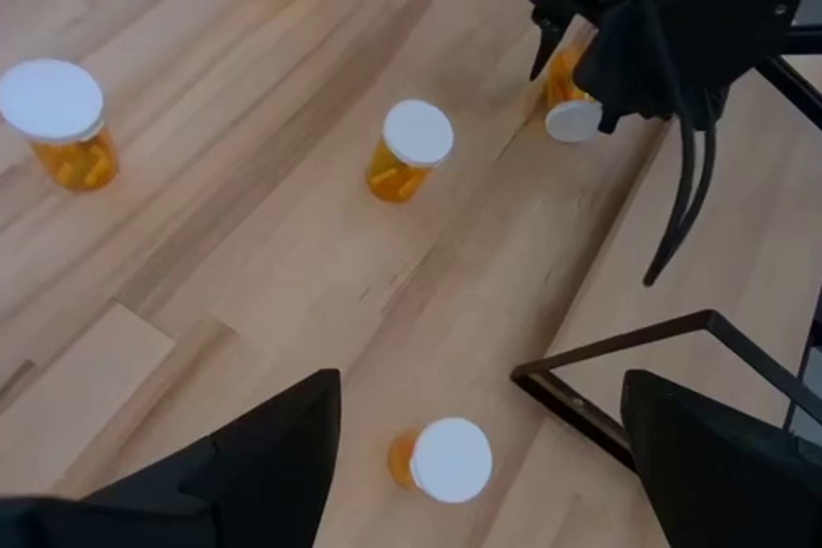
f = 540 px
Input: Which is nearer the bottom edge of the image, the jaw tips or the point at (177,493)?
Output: The point at (177,493)
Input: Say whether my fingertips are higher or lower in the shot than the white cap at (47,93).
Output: Lower
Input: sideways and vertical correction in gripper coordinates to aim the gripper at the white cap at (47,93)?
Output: Left 20.9 centimeters / up 6.3 centimeters
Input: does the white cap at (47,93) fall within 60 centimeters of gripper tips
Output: Yes
